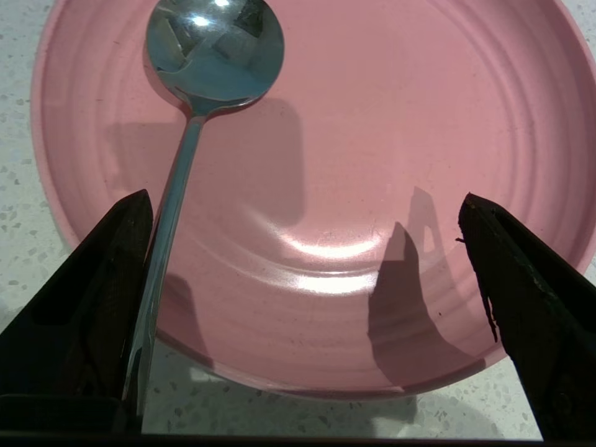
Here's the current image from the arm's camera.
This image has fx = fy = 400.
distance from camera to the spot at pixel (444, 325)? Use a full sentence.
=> The range from the camera to the spot at pixel (444, 325) is 142mm.
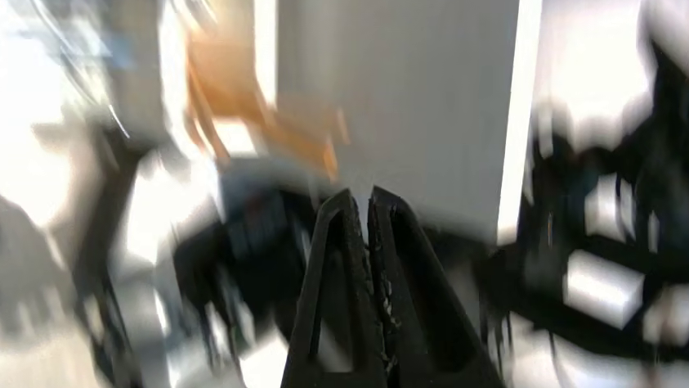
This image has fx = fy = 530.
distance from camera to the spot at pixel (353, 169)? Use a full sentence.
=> The range from the camera to the spot at pixel (353, 169) is 357mm.
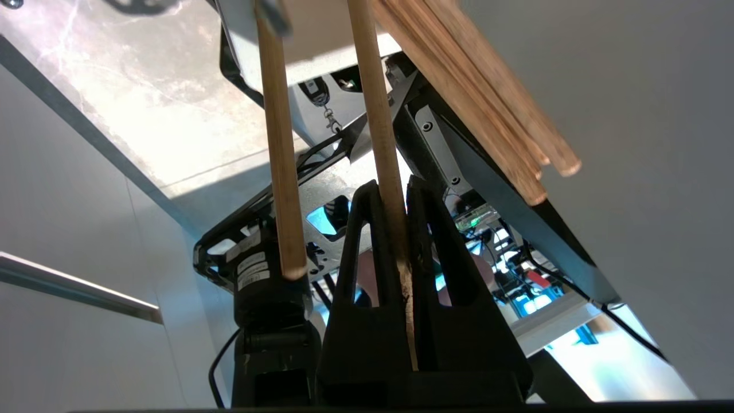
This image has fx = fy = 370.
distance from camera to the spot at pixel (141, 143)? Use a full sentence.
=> The range from the camera to the spot at pixel (141, 143) is 971mm.
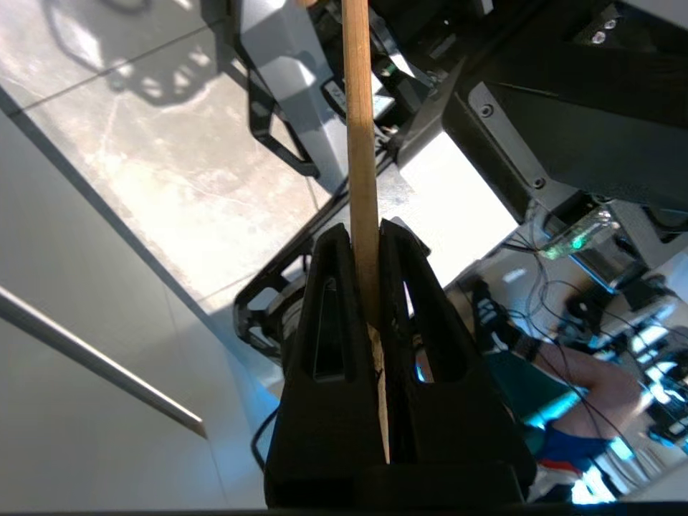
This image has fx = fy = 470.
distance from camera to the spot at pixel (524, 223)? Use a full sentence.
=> The range from the camera to the spot at pixel (524, 223) is 482mm.
